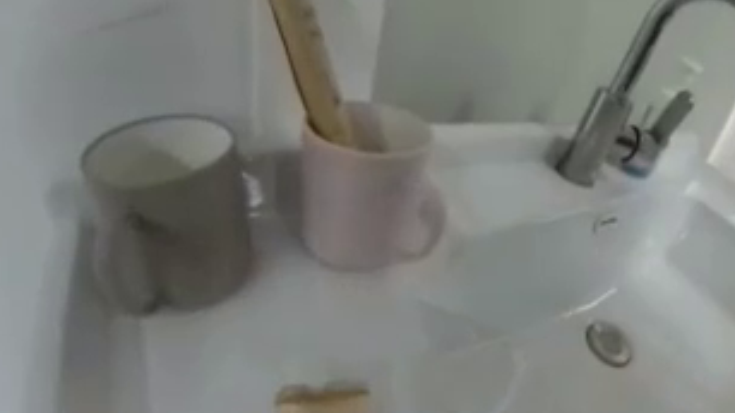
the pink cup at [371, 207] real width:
3.2 inches
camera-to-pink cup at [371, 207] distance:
8.3 inches
